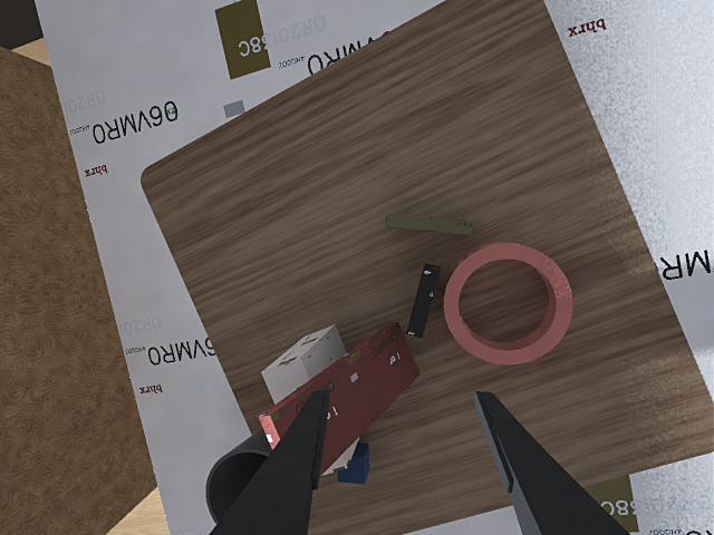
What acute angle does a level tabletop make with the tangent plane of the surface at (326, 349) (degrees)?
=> 90
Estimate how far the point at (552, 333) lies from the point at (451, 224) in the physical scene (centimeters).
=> 12.0
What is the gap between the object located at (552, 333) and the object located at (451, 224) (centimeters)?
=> 1.4
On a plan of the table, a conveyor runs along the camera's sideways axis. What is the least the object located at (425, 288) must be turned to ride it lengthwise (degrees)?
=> 77
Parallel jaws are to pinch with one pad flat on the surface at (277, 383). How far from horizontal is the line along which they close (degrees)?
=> 90
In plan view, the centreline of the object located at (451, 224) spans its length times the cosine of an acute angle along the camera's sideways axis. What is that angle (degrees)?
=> 5
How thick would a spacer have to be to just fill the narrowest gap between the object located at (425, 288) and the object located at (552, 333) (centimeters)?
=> 0.8
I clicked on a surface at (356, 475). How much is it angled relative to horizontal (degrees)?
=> 0
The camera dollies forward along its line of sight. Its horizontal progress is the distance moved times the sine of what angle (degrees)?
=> 13
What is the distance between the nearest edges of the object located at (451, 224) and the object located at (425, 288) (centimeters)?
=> 2.9
